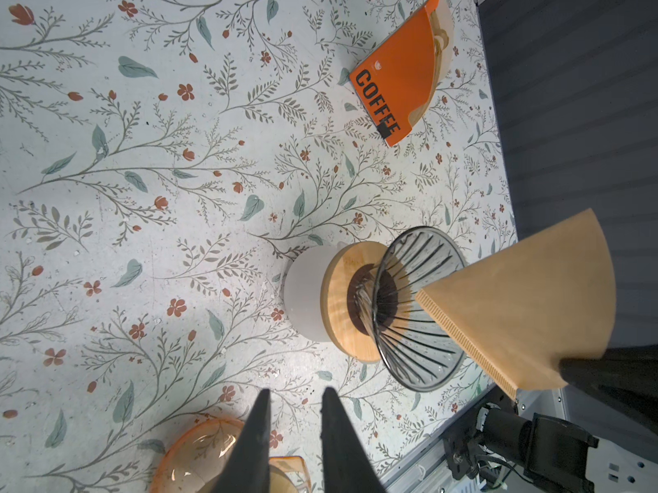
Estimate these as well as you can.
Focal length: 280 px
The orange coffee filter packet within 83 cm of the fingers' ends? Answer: Yes.
